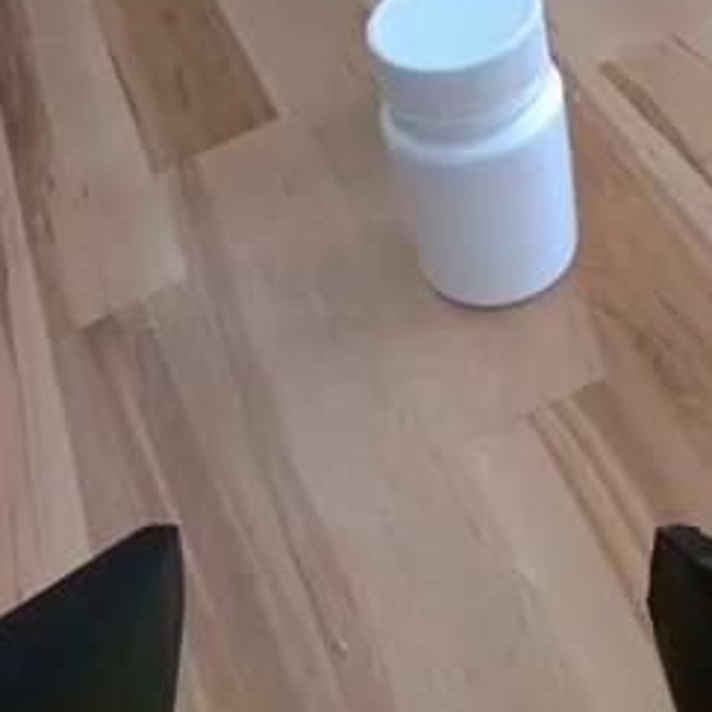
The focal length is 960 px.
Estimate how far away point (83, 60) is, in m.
0.34
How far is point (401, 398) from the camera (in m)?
0.22
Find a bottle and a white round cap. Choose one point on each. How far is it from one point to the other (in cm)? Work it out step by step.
Bottle: at (472, 83), depth ≈ 17.8 cm
White round cap: at (457, 27), depth ≈ 18.2 cm
Offset in the image plane ≈ 1.2 cm
Depth offset = 18.2 - 17.8 = 0.4 cm
Distance = √(offset in the image plane² + depth offset²) = √(1.2² + 0.4²) = 1.3 cm
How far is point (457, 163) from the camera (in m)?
0.19
